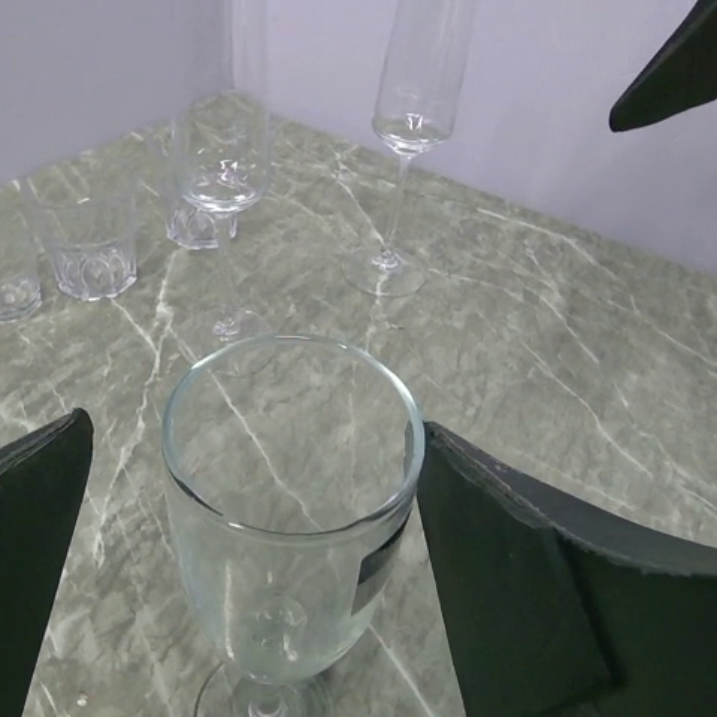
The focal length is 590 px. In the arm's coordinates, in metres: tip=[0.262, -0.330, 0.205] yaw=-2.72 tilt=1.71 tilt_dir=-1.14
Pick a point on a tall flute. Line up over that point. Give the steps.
Tall flute: at (417, 103)
Where the gripper would land: (245, 692)
Error right in the picture ≈ 0.103 m
Error up in the picture ≈ 0.325 m
Picture right, in the arm's axes = (cos(yaw), sin(yaw)) = (cos(-2.72), sin(-2.72)) = (-0.912, -0.409)
Picture up, in the arm's axes = (-sin(yaw), cos(yaw)) = (0.409, -0.912)
Move = error right × picture right + error up × picture up = 0.103 × (-0.912, -0.409) + 0.325 × (0.409, -0.912) = (0.039, -0.339) m
Target = tip + move = (0.262, -0.330) + (0.039, -0.339) = (0.301, -0.669) m
Length of the move = √(0.039² + (-0.339)²) = 0.341 m
Lined up before moving (within 0.02 m)? 0.341 ≥ 0.02, so no
